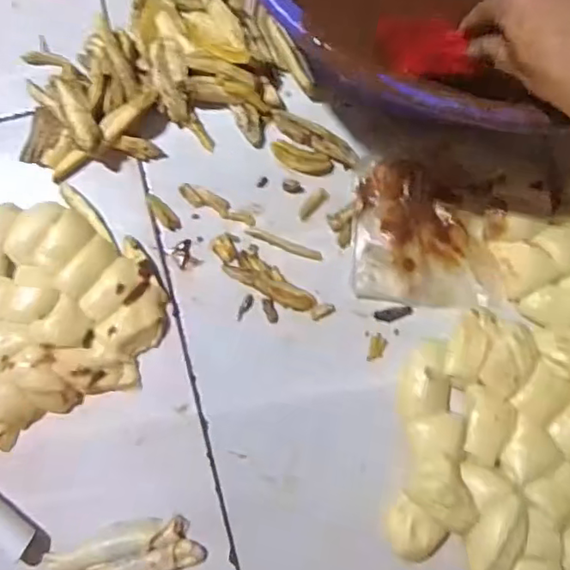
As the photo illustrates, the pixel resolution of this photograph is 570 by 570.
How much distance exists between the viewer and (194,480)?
18.13 inches

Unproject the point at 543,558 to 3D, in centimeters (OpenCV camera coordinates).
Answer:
(18.4, 19.6, 46.8)

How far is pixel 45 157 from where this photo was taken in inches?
18.63

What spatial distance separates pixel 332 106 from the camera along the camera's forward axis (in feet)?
1.64

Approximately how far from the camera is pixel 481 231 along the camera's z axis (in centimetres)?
50.2

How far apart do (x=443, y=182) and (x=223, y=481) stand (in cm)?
30.1

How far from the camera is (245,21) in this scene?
0.48 m

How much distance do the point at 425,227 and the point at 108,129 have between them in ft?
0.91

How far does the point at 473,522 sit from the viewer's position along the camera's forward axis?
453 millimetres

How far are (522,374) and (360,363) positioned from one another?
12.0 cm

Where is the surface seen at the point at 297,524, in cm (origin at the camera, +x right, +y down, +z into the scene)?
(0.7, 18.4, 47.3)

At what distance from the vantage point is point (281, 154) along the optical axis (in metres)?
0.49

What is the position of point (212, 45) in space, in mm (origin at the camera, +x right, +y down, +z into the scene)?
(-61, -201, 467)

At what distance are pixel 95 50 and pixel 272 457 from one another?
36.6 centimetres

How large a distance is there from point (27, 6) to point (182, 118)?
7.19 inches

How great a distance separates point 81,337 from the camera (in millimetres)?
447

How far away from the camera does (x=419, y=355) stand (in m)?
0.48

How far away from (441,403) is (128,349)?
0.25m

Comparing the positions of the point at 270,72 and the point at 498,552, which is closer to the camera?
the point at 498,552
